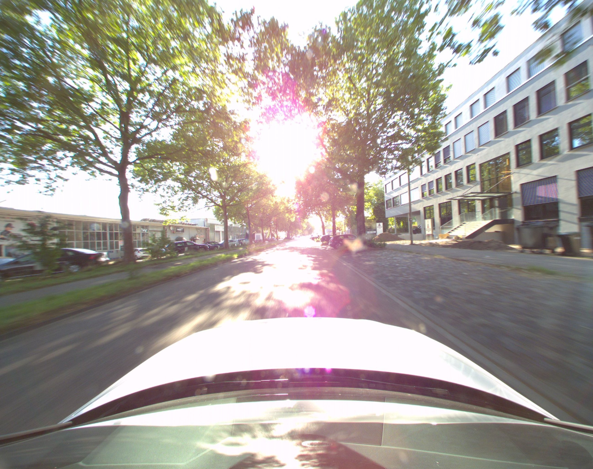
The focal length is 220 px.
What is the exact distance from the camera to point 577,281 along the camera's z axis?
16.8 ft

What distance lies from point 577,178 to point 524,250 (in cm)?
953

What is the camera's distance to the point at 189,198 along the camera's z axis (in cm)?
2463

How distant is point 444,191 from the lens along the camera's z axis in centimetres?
2771

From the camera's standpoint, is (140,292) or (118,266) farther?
(118,266)

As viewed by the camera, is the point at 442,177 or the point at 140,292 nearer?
the point at 140,292

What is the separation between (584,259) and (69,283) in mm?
17741

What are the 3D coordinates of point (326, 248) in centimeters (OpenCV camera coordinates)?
(267, 159, 2306)

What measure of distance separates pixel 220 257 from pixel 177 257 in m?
4.19

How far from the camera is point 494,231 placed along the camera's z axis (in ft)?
66.5

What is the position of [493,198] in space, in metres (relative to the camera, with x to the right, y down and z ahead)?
(18.28, -3.22, 21.00)

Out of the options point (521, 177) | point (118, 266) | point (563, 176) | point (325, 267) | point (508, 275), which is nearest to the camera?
point (508, 275)

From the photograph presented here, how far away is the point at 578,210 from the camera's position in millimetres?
14469

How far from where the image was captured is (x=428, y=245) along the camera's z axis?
637 inches

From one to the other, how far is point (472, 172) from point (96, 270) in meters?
34.4

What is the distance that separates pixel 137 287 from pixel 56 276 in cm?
590

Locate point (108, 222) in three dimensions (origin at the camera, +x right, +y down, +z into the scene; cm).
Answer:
(-2449, -142, 2829)

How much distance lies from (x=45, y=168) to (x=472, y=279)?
1946 cm

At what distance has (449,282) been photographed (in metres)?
6.08

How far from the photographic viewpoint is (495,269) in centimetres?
711

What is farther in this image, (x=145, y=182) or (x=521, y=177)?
(x=521, y=177)

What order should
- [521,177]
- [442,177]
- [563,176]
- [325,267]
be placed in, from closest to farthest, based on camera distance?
[325,267], [563,176], [521,177], [442,177]

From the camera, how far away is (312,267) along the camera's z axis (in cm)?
1016
